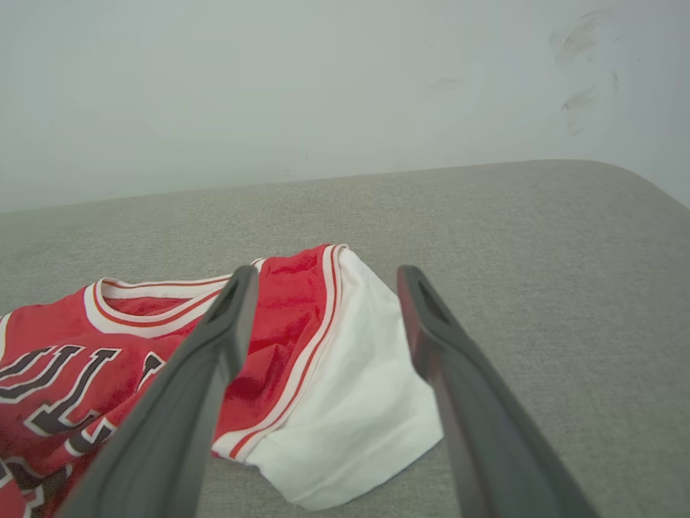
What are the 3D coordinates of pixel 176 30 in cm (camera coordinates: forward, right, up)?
(48.5, -24.6, 33.4)

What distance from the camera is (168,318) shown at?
246 mm

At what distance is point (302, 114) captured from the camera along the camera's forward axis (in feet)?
1.83

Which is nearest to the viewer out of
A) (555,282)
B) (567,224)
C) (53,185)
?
(555,282)

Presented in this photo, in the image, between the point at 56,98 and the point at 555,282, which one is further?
the point at 56,98

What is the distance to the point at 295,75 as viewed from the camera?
52.4 cm

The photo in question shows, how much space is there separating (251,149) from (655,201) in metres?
0.55

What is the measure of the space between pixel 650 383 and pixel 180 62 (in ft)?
2.12

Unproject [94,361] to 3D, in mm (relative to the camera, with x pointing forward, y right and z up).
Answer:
(182, -138, -56)

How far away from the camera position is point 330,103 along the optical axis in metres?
0.55

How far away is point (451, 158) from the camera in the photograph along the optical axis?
0.60 m

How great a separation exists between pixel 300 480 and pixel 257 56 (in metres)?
0.54

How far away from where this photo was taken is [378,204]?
0.38 meters

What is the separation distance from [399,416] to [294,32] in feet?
1.69

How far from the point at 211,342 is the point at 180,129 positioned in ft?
1.97

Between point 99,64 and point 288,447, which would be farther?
point 99,64

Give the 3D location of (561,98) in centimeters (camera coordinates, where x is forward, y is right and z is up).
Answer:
(54.3, 33.2, 24.6)

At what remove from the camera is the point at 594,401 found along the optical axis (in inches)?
8.00

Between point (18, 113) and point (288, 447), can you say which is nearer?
point (288, 447)

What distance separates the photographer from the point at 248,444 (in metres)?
0.17

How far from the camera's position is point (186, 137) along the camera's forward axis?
1.902 feet

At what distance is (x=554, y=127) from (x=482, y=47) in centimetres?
18.0

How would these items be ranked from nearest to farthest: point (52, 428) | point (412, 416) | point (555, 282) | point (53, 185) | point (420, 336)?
point (420, 336), point (52, 428), point (412, 416), point (555, 282), point (53, 185)
